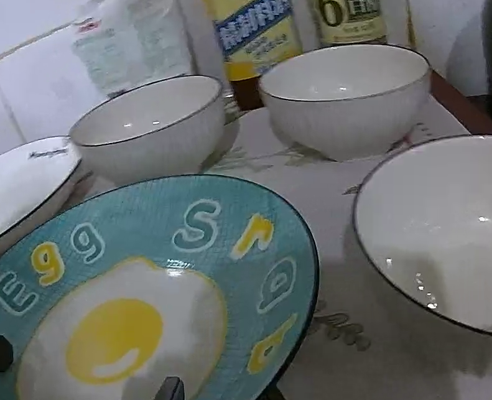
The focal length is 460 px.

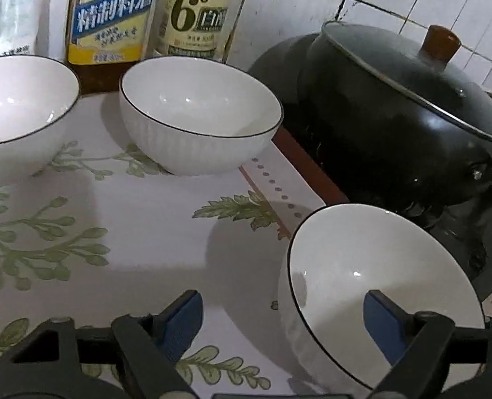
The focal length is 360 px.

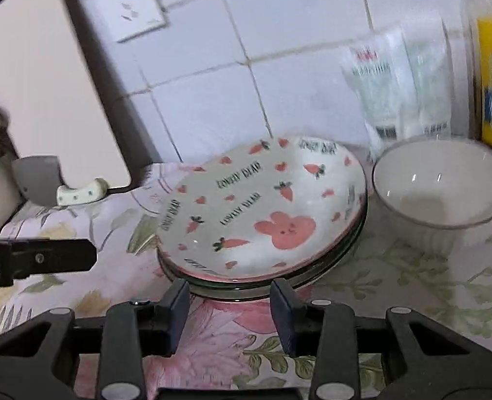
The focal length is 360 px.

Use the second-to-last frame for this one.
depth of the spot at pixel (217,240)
23.4 centimetres
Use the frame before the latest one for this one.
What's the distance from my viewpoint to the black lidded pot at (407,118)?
27.7 centimetres
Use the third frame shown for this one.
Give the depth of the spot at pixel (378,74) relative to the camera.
33.8 centimetres
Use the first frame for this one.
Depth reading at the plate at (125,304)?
21.3 centimetres
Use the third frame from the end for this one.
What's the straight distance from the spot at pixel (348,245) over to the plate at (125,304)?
12.2 centimetres
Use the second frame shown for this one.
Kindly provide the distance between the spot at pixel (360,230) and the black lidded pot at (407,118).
13.3 centimetres
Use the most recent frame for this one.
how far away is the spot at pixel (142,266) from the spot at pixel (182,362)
14.2 centimetres
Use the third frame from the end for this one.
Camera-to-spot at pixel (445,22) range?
45.1 centimetres
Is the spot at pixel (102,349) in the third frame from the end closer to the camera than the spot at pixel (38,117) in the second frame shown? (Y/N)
Y
